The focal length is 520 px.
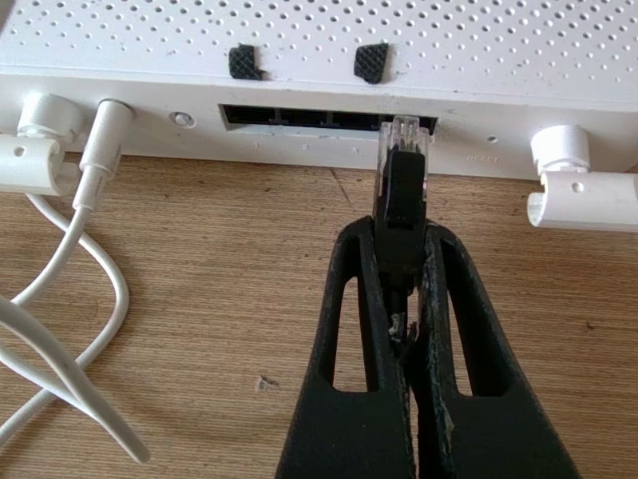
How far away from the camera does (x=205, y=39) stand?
0.142 meters

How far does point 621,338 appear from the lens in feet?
0.443

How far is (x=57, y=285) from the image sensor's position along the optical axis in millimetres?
153

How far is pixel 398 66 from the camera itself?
0.136m

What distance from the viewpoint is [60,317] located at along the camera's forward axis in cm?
14.9

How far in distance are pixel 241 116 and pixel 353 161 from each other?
36 millimetres

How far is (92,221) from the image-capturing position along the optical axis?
161mm

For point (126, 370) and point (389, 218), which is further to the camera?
point (126, 370)

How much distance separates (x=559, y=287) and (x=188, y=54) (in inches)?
4.81

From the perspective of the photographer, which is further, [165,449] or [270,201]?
[270,201]

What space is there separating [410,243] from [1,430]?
11.6 cm

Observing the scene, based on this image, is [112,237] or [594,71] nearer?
[594,71]

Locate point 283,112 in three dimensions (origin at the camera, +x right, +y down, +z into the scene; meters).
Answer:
(-0.010, -0.037, 0.151)

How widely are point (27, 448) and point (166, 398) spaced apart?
0.123 ft

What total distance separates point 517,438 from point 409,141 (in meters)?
0.076

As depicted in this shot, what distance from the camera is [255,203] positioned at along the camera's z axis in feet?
0.527

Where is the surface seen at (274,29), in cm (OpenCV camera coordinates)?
(-1.2, -5.7, 14.2)

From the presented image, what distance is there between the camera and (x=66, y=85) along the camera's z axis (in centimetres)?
14.4

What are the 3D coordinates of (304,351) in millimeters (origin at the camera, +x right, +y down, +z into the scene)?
(-4, 31, 140)

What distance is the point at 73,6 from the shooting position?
14.7 cm

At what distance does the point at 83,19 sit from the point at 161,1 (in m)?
0.022
